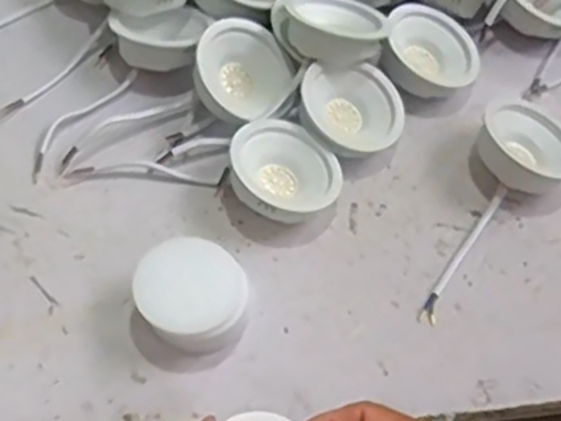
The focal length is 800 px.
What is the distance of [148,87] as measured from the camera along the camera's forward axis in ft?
1.82

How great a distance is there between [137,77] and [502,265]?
0.900ft

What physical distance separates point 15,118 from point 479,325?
0.33m

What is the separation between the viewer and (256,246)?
49.6 centimetres

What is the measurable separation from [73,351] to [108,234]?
0.266 feet

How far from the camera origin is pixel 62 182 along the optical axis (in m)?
0.51

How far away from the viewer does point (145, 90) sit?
55.3 centimetres

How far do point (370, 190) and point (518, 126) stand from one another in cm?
10.8

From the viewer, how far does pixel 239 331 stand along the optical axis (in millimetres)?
457

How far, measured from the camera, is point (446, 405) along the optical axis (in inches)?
17.47

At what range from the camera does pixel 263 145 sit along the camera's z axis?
50.6 centimetres

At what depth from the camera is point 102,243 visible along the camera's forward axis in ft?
1.60

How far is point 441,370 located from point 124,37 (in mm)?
295

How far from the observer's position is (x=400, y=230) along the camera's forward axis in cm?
51.1

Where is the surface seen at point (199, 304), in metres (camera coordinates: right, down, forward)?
(-0.045, 0.052, 0.436)

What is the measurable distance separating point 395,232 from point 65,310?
20.9cm

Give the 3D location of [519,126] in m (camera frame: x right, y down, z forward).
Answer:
(0.158, -0.055, 0.538)

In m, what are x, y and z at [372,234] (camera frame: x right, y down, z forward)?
(0.058, 0.016, 0.507)
